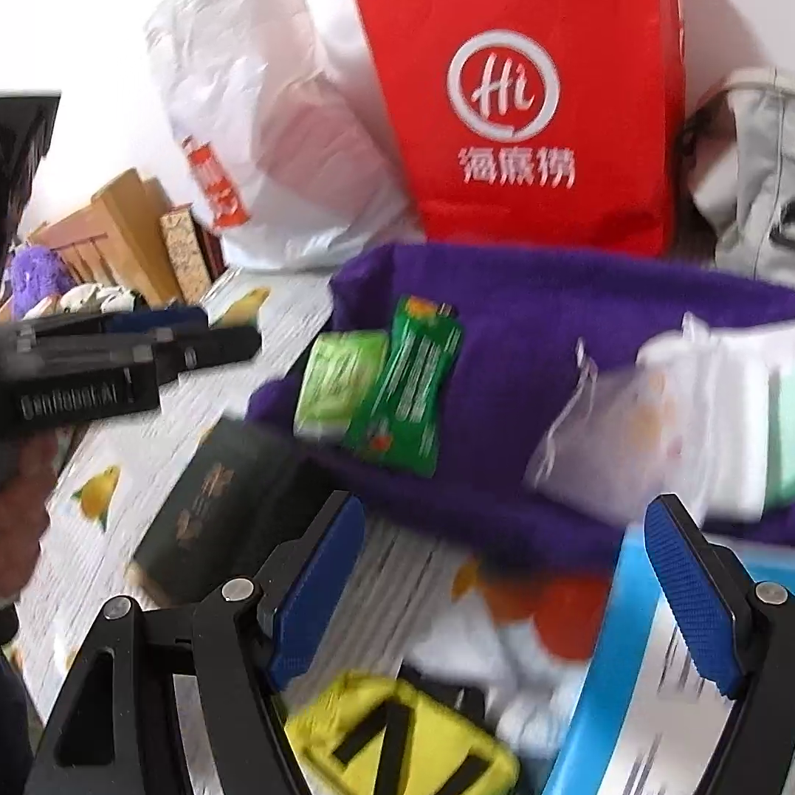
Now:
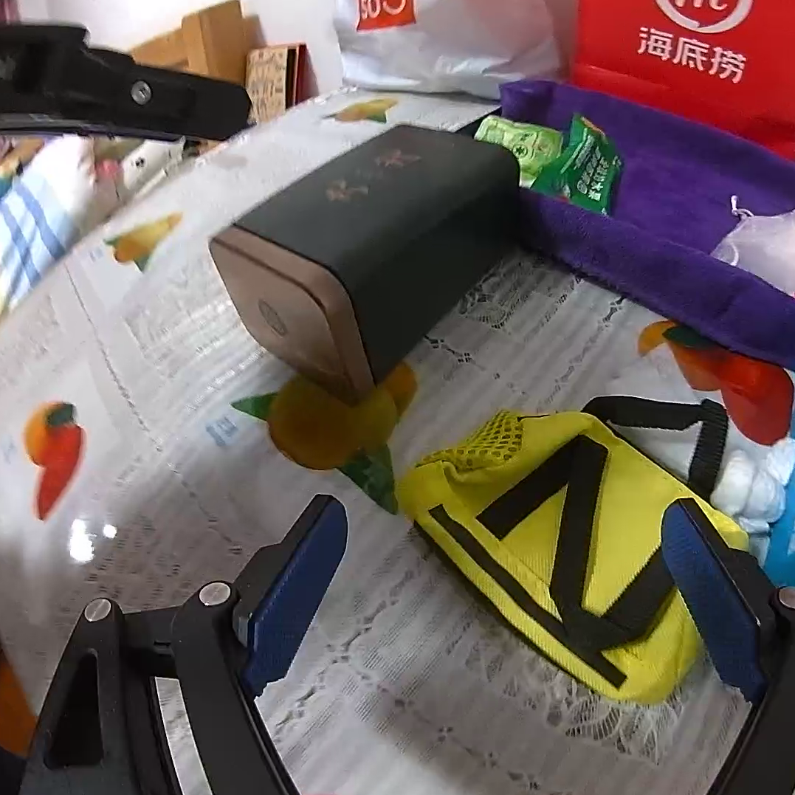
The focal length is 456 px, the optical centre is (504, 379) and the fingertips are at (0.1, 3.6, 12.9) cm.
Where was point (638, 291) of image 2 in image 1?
[451, 533]
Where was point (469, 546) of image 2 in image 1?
[326, 773]
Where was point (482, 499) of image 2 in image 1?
[326, 746]
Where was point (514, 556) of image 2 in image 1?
[352, 779]
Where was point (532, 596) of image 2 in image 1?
out of view
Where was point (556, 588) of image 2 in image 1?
out of view
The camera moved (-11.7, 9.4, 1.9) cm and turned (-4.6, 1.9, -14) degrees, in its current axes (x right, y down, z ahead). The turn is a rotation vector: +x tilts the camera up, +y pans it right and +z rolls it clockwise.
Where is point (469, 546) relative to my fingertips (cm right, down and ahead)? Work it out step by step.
Match in image 1: (326, 773)
Lens distortion: too large to triangulate
Estimated depth ≈ 12.6 cm
Right of the camera ≈ -1.0 cm
Down from the camera ≈ 4.9 cm
From the fingertips = (right, down, depth) - fingertips = (-1.0, 4.9, 12.6) - (0.1, 3.6, 12.9) = (-1.1, 1.3, -0.3) cm
Would the fingertips close on that exact spot? maybe
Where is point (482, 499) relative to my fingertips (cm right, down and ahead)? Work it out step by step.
Match in image 1: (326, 746)
Lens distortion: too large to triangulate
Estimated depth ≈ 13.6 cm
Right of the camera = (x - centre x) × depth / focal length = (482 - 504) × 13.6 / 456 = -0.7 cm
Down from the camera = (y - centre y) × depth / focal length = (499 - 379) × 13.6 / 456 = 3.6 cm
From the fingertips = (right, down, depth) - fingertips = (-0.7, 3.6, 13.6) - (0.1, 3.6, 12.9) = (-0.8, 0.0, 0.7) cm
Would the fingertips close on that exact spot? maybe
